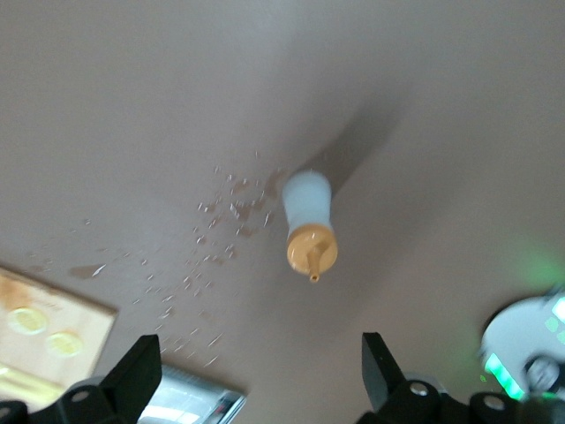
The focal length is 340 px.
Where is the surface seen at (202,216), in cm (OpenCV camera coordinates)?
(-12.5, 0.5, 52.0)

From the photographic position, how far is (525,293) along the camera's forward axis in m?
0.574

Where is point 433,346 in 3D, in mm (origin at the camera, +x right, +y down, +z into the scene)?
(278, 250, 635)

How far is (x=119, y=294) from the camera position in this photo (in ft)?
1.944

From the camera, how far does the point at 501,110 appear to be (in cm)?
43.9

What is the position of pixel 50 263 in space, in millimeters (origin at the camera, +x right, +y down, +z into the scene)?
(-391, 84, 565)

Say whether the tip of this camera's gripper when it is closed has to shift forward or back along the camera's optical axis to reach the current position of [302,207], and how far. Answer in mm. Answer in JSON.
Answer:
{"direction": "forward", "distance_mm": 234}

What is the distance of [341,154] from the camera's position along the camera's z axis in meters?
0.471

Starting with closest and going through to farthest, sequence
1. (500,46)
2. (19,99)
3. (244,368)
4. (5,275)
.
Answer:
(500,46) → (19,99) → (5,275) → (244,368)

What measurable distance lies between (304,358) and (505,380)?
13.52 inches

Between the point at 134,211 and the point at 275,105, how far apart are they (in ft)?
0.877

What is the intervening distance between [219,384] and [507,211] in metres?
0.610

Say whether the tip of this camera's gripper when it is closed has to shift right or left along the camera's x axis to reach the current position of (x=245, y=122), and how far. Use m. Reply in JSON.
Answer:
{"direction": "left", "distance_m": 0.041}

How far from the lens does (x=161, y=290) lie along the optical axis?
0.587m

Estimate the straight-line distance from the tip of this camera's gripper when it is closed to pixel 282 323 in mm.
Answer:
473

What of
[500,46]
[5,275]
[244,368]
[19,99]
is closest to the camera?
[500,46]

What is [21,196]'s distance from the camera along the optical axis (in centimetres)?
50.9

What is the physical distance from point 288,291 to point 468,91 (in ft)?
1.298

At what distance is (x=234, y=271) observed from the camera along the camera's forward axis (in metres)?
0.565

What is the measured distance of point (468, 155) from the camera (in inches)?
18.37

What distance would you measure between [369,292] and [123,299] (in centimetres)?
42.9

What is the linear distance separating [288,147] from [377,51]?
6.32 inches

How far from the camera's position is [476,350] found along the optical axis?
0.638 meters

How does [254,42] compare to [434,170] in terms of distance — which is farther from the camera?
[434,170]

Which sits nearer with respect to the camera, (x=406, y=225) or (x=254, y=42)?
(x=254, y=42)

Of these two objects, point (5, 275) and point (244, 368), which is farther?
point (244, 368)

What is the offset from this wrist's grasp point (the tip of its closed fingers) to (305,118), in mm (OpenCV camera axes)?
(38, -184, 286)
